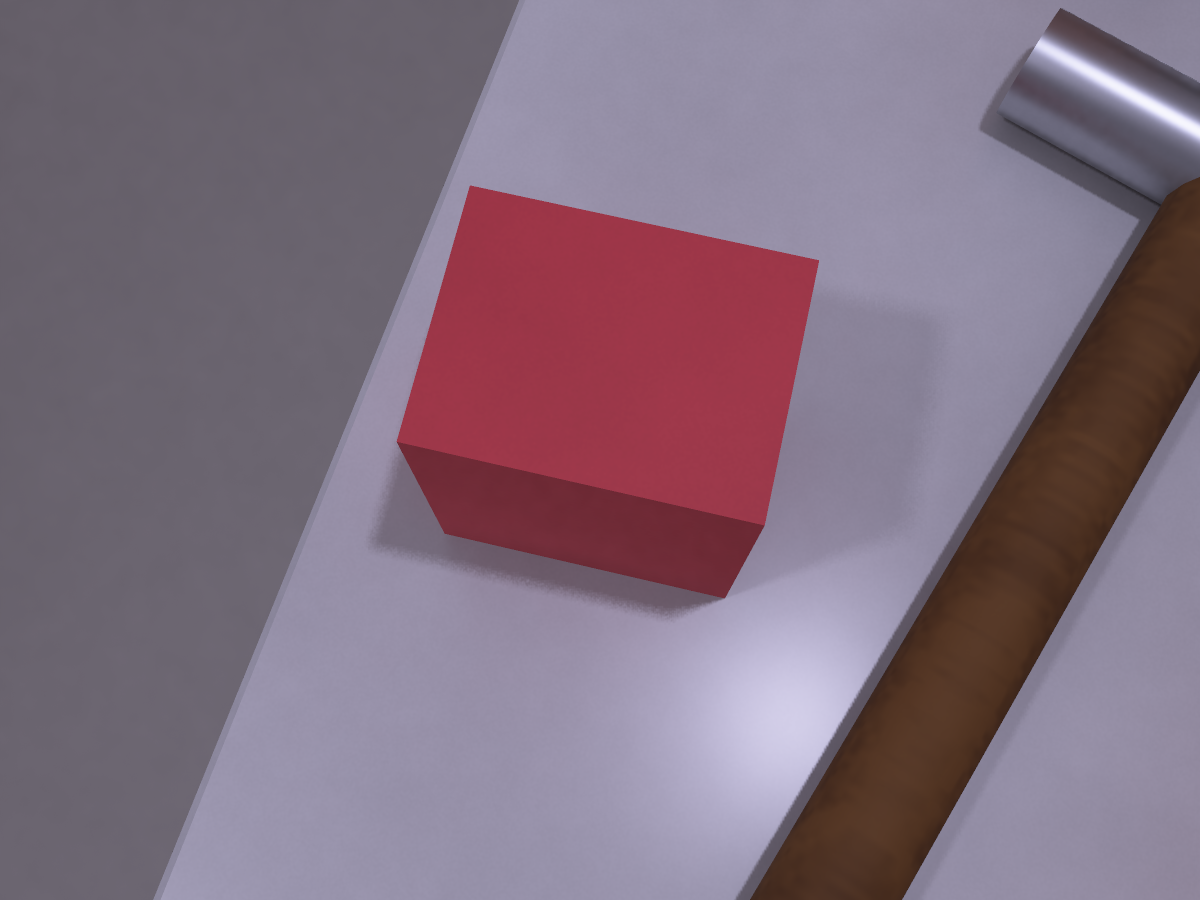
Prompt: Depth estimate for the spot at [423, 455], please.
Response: 23.2 cm

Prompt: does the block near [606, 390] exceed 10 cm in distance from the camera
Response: yes

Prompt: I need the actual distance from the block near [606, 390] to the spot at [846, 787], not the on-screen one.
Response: 9.4 cm

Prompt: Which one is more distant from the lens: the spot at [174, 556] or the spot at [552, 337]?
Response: the spot at [174, 556]

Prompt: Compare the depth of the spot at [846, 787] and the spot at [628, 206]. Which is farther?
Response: the spot at [628, 206]

